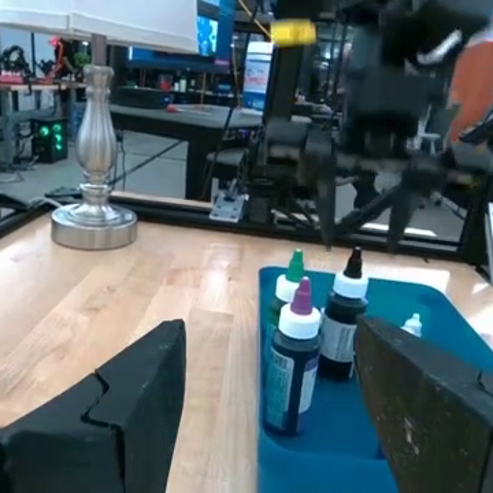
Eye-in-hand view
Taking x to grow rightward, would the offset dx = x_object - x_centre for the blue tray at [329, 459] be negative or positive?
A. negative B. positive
B.
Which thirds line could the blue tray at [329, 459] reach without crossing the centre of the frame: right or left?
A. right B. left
A.
